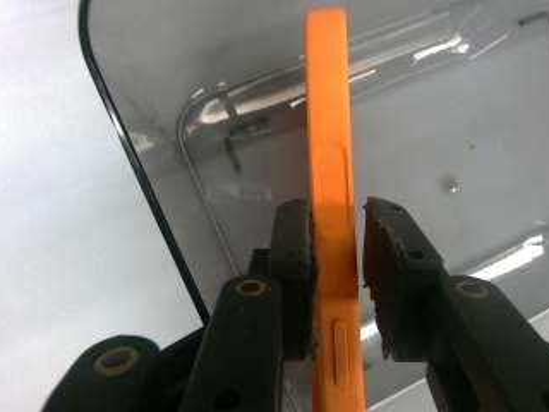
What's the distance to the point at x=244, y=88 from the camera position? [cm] 17.3 centimetres
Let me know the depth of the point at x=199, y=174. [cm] 17.1 centimetres
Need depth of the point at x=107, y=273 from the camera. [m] 0.168 metres
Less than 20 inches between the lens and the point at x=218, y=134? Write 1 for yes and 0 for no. 1
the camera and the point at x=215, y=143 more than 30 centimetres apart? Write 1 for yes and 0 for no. 0
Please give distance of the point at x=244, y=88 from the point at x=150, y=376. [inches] 5.5 inches
